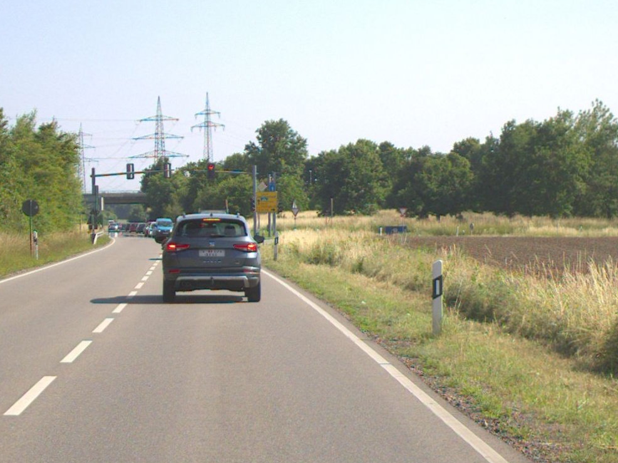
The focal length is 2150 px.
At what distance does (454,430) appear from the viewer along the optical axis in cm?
1539

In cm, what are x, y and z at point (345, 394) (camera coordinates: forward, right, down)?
(1842, 31, 139)

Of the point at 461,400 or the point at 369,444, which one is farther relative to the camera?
the point at 461,400

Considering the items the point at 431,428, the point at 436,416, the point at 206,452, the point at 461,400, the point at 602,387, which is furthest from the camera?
the point at 602,387

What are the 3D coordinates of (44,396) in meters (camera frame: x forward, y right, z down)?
(17.86, -2.20, 1.37)

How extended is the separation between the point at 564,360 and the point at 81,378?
6.55m

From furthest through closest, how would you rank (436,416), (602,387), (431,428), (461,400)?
(602,387) > (461,400) > (436,416) > (431,428)

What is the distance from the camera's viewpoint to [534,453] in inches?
553

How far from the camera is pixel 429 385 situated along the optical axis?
1927cm

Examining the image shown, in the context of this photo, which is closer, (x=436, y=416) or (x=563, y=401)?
(x=436, y=416)

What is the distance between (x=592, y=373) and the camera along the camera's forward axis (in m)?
22.0

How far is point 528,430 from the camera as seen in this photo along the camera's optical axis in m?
15.5

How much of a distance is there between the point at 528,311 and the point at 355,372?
1249cm

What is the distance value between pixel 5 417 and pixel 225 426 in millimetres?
1721

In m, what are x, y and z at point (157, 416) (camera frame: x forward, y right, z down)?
(16.24, -1.15, 1.39)

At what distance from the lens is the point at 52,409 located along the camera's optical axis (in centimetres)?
1664

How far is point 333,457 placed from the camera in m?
13.5

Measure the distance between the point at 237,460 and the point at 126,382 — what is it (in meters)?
6.26

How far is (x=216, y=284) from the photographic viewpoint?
37.8 meters

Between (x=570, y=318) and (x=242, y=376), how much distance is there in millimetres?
9985

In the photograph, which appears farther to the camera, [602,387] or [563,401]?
[602,387]

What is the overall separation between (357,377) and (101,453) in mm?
6874

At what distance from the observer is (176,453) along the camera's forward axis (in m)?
13.7
